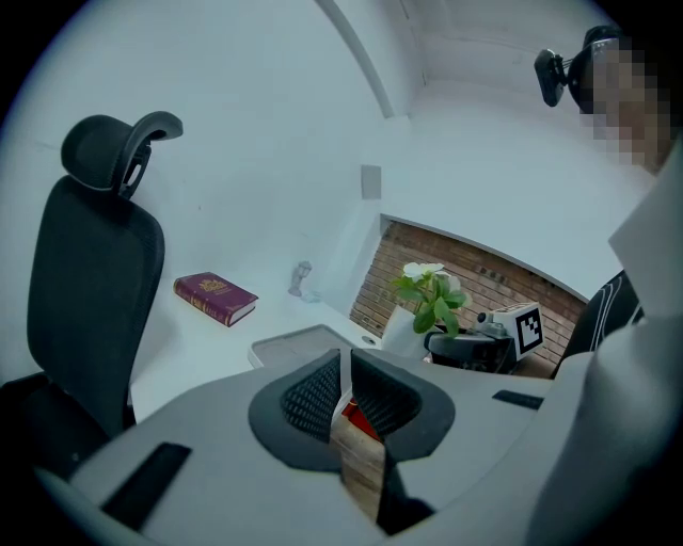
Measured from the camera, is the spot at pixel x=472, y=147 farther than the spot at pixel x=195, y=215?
Yes

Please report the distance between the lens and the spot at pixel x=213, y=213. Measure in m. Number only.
0.437

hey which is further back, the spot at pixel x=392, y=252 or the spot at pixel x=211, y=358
spot at pixel x=392, y=252

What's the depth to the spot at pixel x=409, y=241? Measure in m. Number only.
1.067

